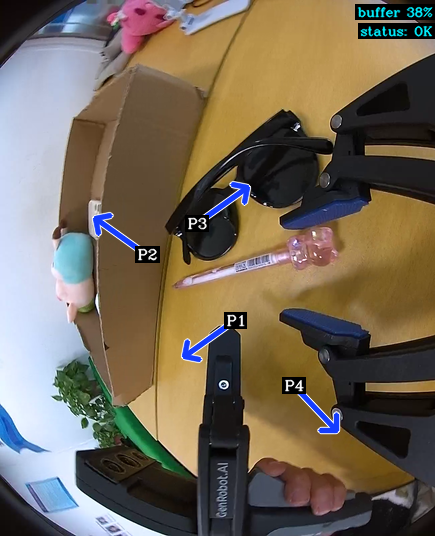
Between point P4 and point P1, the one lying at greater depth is point P1.
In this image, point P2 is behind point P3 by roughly 21.7 centimeters.
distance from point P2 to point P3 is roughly 37.2 centimeters
